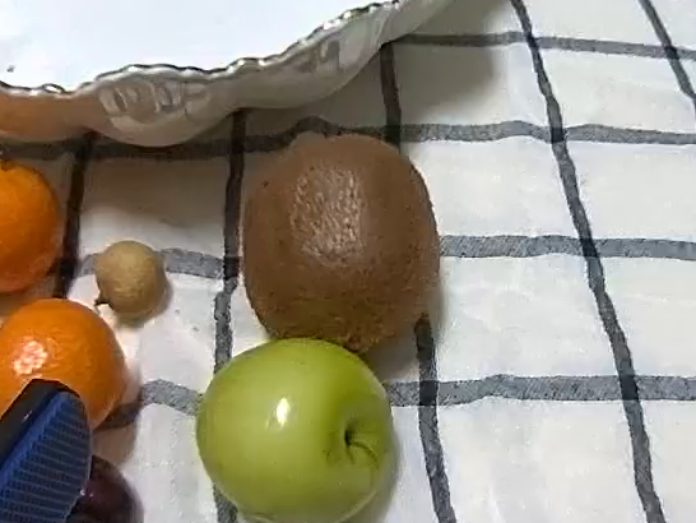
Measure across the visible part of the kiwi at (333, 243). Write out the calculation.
Real size ≈ 5.4 cm
Endpoints: (242, 243), (439, 243)
Size in the image = 439 - 242 = 197 px
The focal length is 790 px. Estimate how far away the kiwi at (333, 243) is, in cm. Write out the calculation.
Depth = focal length · real size / size in the image = 790 · 5.4 / 197 = 21.7 cm
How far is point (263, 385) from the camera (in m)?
0.176
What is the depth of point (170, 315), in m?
0.237
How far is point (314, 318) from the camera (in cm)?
20.2
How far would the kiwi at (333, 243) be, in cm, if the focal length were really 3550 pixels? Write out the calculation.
Depth = focal length · real size / size in the image = 3550 · 5.4 / 197 = 97.3 cm
